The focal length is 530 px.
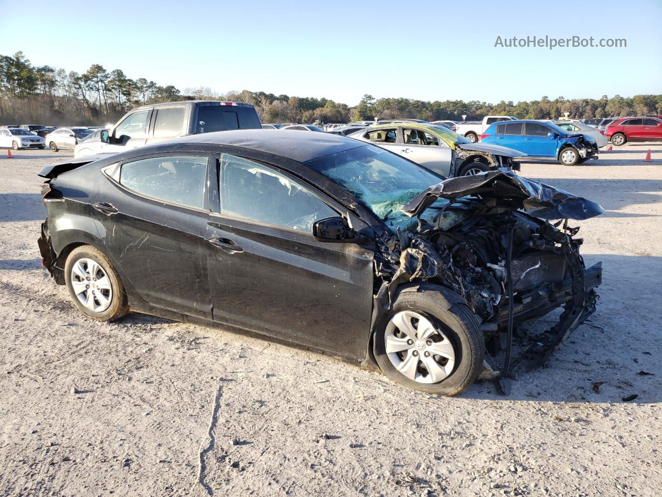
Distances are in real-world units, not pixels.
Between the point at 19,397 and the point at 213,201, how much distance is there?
6.29ft

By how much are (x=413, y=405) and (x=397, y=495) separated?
86cm

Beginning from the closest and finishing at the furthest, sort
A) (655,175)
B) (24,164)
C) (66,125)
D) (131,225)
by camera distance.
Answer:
(131,225) → (655,175) → (24,164) → (66,125)

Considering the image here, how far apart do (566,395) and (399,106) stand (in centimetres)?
7776

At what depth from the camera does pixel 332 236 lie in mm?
3500

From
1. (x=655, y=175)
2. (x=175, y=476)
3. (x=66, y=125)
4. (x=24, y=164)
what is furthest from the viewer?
(x=66, y=125)

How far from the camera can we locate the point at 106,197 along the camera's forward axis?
15.2ft

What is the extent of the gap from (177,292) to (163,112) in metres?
6.45

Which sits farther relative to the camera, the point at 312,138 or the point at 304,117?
the point at 304,117

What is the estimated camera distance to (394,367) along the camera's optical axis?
3.64 m

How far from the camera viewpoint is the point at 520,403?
3.47 metres

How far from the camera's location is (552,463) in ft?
9.38

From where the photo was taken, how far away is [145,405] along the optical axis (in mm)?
3506

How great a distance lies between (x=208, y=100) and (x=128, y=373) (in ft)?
22.7

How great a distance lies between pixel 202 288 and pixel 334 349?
1184mm

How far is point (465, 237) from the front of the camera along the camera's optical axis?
400 cm

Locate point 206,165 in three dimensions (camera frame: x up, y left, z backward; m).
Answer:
(0.67, 1.00, -4.24)

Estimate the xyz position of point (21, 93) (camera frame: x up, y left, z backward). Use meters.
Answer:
(19.49, 38.89, -66.31)

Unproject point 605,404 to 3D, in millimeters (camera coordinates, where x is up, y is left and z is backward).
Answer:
(-1013, -1789, -3436)

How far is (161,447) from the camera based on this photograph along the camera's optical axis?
10.0 ft

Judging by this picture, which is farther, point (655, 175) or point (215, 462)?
point (655, 175)

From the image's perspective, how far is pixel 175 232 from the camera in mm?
4207
